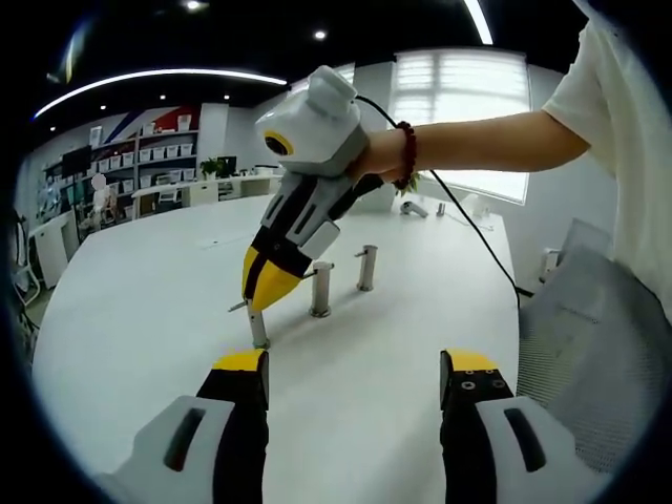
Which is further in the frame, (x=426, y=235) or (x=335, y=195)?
(x=426, y=235)

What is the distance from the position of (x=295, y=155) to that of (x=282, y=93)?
4.98m

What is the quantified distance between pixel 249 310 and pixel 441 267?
37.8 cm

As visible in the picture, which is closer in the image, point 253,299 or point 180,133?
point 253,299

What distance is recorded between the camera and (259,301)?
16.7 cm

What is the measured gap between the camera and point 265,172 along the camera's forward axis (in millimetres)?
3401

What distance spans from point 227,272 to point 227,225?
31.8cm

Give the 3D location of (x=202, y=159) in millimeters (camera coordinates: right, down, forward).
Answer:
(-3308, -2153, 3761)

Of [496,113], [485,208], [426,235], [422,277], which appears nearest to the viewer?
[422,277]

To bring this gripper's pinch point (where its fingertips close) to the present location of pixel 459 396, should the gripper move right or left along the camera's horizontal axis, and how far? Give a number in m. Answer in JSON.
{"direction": "right", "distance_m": 0.039}

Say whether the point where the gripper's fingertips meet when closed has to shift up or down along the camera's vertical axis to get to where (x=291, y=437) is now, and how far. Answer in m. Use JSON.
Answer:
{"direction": "down", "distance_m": 0.074}

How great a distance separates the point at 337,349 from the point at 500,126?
283 millimetres

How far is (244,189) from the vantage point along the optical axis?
3.54 m

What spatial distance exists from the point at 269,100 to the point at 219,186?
2286 millimetres

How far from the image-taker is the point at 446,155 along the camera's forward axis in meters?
0.18

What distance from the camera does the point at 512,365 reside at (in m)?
0.18

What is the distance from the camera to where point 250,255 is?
18.6 cm

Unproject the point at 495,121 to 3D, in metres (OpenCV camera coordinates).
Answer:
(0.146, -0.137, 0.159)

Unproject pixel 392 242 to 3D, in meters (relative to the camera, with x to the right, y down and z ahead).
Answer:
(0.104, -0.036, 0.559)

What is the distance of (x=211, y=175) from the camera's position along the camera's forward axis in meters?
2.65

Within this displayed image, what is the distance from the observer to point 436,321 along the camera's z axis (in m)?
0.27

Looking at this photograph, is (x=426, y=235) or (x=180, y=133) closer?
(x=426, y=235)

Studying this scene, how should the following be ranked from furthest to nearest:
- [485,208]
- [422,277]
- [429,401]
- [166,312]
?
[485,208] > [422,277] > [166,312] > [429,401]

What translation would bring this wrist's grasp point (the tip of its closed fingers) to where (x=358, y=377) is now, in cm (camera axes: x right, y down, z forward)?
(0.3, 5.2, 6.6)

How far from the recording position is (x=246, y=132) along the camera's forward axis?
4.40 metres

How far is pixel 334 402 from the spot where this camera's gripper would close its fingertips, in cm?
7.5

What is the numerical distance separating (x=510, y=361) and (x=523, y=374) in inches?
1.19
